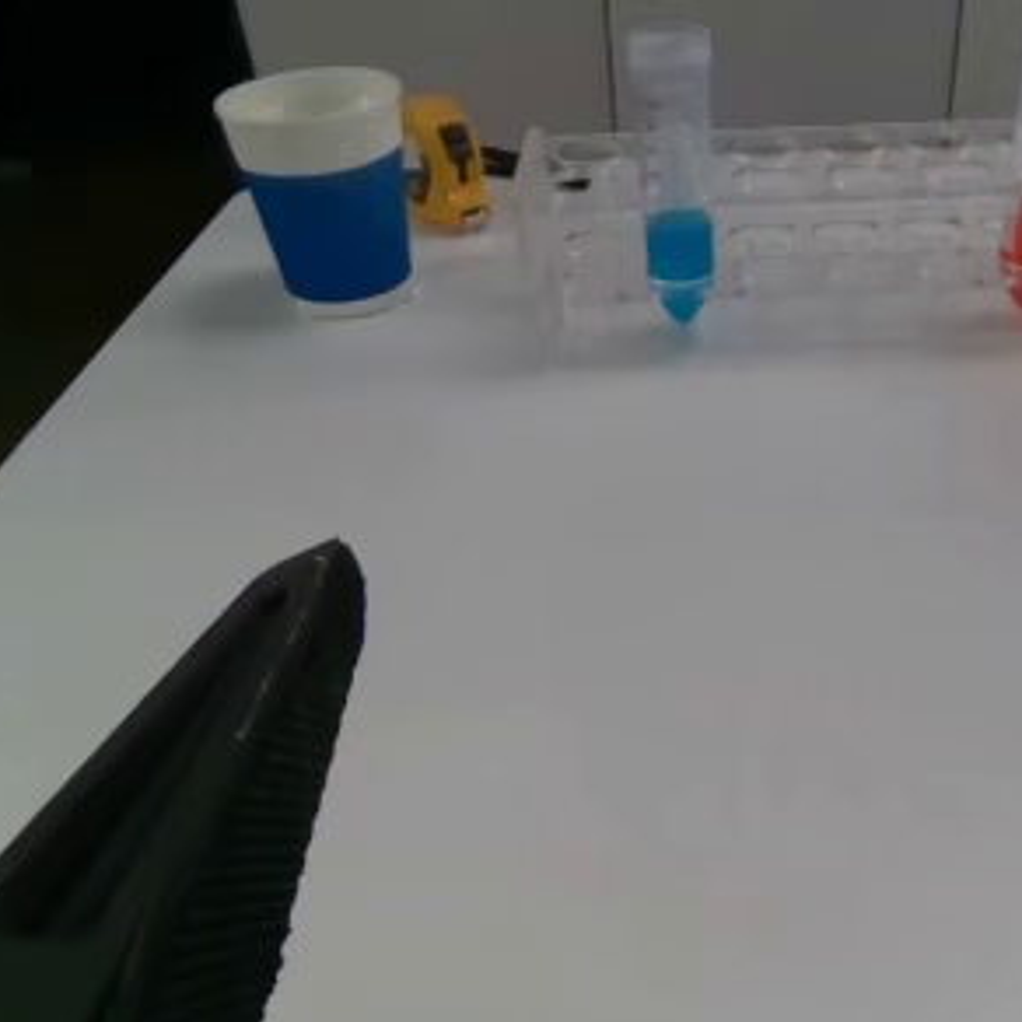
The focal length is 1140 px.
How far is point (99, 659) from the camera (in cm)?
34.1
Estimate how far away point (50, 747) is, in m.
0.314
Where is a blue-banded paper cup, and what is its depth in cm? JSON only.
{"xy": [309, 120], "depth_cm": 45.5}
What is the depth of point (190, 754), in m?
0.084
